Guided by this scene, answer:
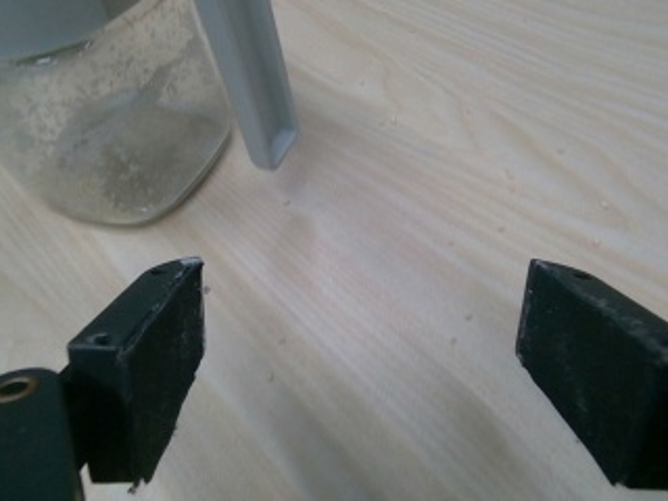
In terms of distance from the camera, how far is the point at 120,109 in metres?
0.13

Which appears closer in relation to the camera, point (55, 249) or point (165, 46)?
point (165, 46)

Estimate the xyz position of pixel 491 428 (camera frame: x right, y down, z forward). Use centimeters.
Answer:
(4.0, 4.5, 11.6)

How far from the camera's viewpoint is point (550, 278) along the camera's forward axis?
0.09 m

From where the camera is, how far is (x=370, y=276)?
0.14 meters

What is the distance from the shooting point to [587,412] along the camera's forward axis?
7.6cm

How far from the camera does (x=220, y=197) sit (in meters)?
0.17

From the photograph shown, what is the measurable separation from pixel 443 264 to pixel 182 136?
9.8 centimetres

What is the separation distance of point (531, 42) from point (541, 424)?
0.18 meters

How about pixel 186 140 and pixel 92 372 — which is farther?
pixel 186 140

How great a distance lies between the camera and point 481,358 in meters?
0.13

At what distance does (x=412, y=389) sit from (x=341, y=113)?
12.0 centimetres

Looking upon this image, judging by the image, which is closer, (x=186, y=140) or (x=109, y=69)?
(x=109, y=69)

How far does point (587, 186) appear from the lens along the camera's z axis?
162 mm

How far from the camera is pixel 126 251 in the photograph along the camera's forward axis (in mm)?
156

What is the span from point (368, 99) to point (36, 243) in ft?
0.47

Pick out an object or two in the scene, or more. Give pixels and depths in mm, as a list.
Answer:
- jar (105,136): 133 mm

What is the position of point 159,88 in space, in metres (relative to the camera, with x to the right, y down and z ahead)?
(-0.054, -0.050, 0.137)
